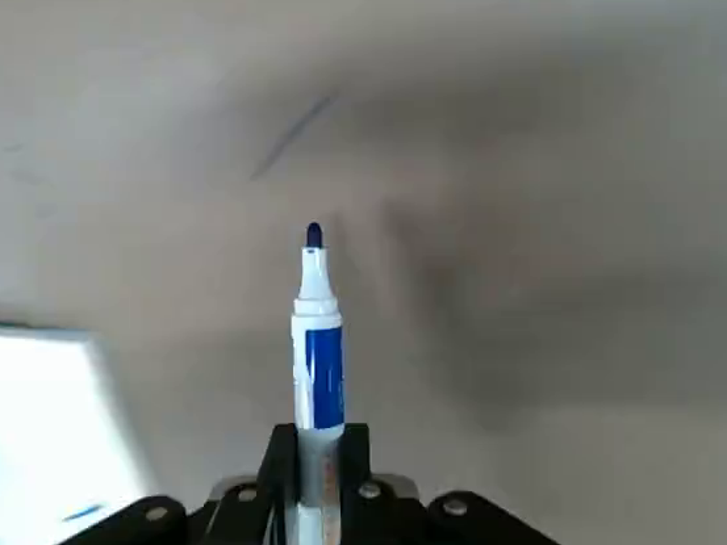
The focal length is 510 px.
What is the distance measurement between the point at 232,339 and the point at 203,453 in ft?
0.26

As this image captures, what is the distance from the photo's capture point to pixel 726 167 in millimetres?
125

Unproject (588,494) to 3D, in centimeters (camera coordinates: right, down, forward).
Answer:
(8.0, 7.9, 18.2)

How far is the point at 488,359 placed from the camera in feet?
0.56

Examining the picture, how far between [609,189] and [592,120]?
0.02 m

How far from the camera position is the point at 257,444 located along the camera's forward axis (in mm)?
235

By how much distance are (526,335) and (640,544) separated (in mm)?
92

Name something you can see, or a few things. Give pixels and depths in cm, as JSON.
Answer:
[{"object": "blue-and-white marker", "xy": [314, 346], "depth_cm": 13.7}]

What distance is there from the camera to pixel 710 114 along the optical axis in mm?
121

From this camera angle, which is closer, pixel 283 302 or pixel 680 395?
pixel 680 395

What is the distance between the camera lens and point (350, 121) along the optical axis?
0.15 metres

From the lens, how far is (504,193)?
0.481 feet

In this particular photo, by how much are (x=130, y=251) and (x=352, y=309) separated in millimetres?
99

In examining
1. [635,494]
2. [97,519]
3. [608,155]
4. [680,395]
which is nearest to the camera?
[608,155]

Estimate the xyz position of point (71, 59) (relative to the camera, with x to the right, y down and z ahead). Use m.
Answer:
(-0.104, -0.076, 0.177)

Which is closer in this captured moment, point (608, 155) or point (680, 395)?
point (608, 155)

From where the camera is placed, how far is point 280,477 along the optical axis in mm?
118

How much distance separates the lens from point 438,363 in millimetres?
180
